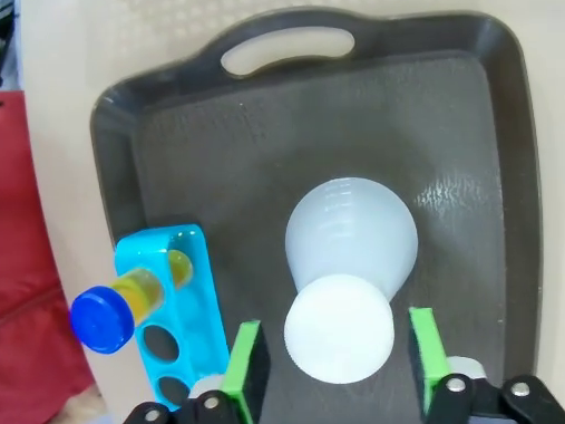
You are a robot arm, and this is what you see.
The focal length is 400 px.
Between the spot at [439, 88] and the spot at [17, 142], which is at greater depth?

The spot at [17, 142].

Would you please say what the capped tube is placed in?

The capped tube is in the rack with round holes.

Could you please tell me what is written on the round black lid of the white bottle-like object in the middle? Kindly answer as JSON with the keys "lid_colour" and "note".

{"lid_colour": "white", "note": "The round top of the object is white rather than black, and no writing is visible on it."}

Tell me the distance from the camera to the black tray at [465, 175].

9.5 inches.

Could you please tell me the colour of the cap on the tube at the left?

The cap on the tube is blue.

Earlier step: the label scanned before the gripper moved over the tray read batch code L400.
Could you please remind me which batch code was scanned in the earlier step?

Batch code L400.

